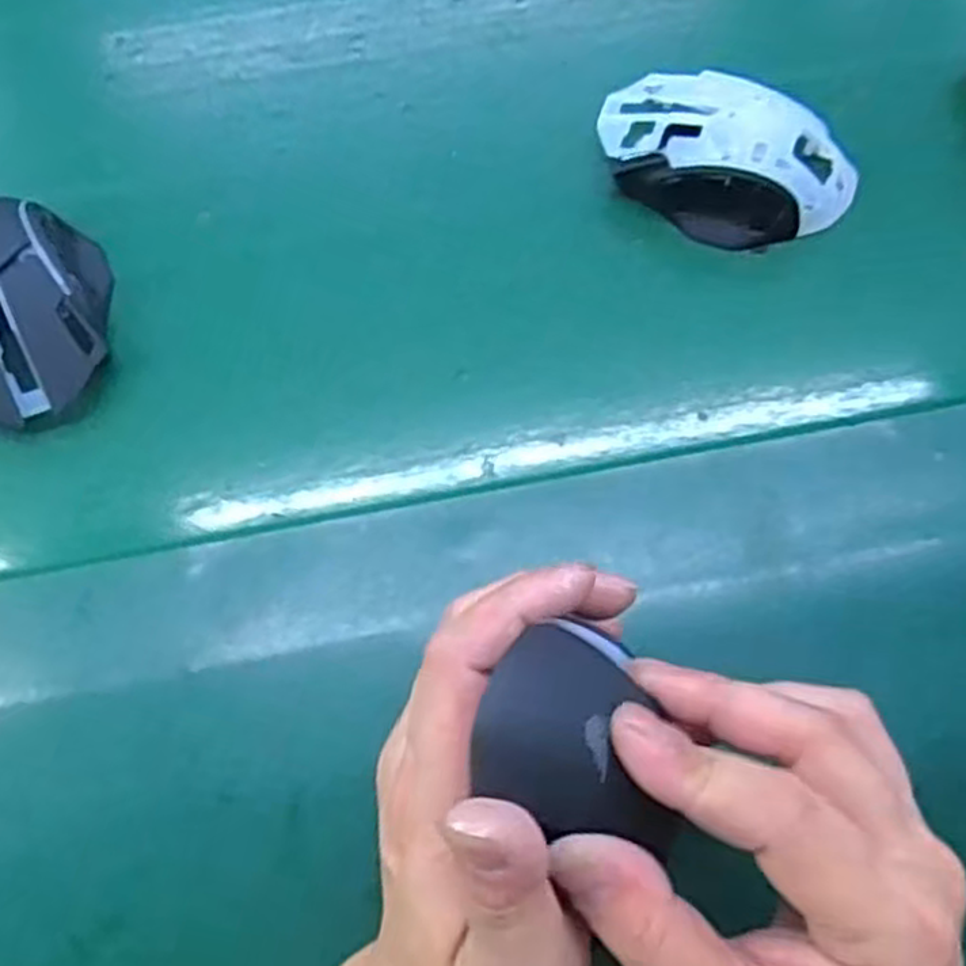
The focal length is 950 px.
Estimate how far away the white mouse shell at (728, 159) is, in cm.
43.1
